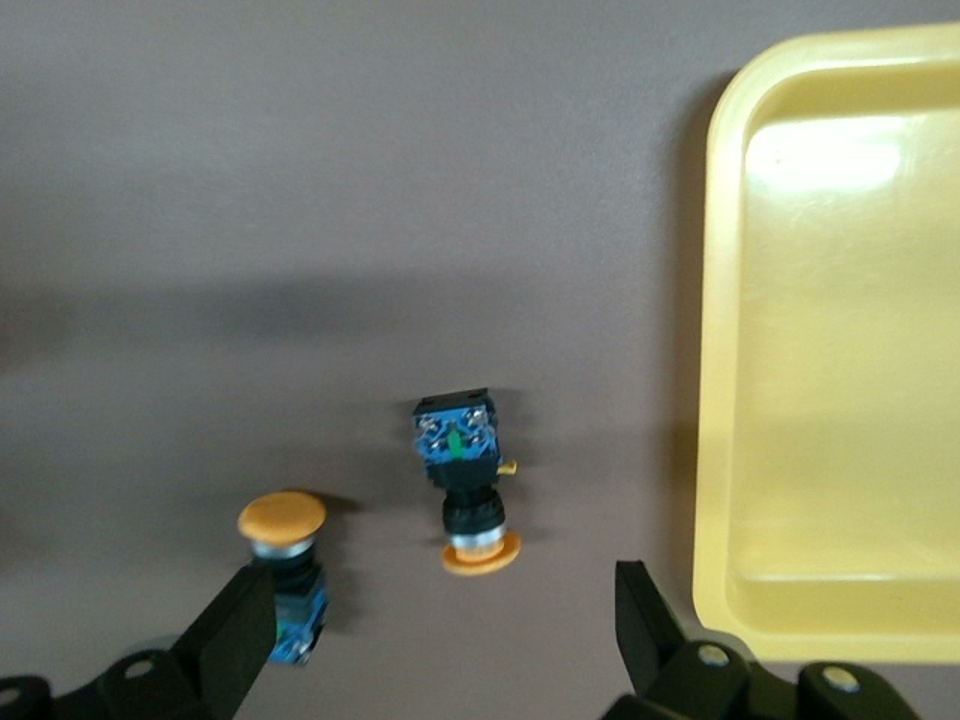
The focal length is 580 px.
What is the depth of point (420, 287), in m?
0.27
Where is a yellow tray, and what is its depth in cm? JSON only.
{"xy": [828, 558], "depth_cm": 28.2}
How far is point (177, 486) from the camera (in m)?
0.30
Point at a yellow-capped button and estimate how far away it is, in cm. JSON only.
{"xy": [285, 518], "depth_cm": 27.3}
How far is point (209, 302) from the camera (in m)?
0.28
